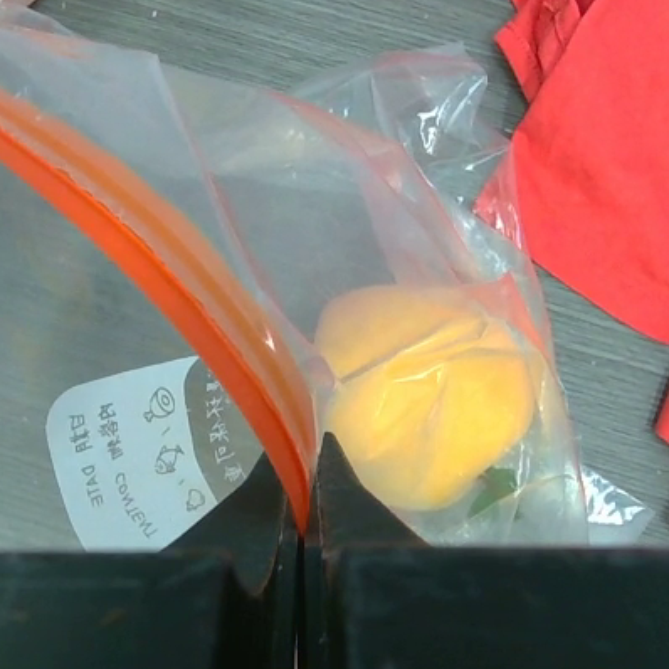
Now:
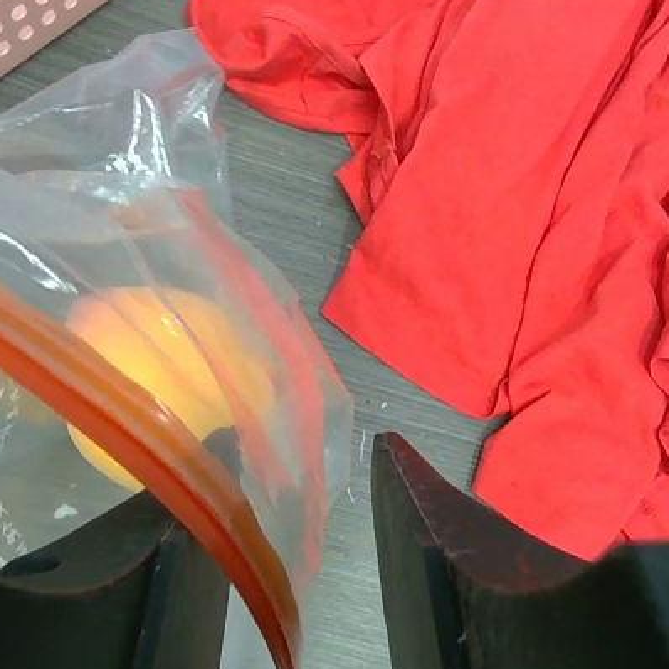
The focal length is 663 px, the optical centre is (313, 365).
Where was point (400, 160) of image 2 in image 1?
[583, 10]
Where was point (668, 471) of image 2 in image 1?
out of view
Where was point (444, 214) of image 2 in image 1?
[637, 81]
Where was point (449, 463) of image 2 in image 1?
[627, 397]
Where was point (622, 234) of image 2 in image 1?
out of view
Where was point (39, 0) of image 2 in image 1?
out of view
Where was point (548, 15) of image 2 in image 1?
out of view
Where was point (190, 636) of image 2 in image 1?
on the gripper
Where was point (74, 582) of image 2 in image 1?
on the gripper
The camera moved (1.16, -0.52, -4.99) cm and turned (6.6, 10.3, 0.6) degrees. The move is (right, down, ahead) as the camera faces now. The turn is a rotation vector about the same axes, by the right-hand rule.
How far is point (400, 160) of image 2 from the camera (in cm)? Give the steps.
Same point in image 1: (583, 10)
Lens distortion: small
Corrected for the turn = (583, 10) rotated by (-6.6, -10.3, -0.6) degrees = (439, 116)
Shift in y = 116 - 160 = -44 px
Pixels from centre = 116 - 365 = -249 px
Depth = (focal length * move down - pixels from centre * move ahead) / shift = (663 * (-0.52) - (-249) * (-4.99)) / (-44) = (-344.76 - 1242.51) / (-44) = -1587.27 / (-44) = 36.1 cm
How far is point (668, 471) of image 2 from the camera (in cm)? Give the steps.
Same point in image 1: out of view, so can't triangulate
Depth ≈ 35.6 cm
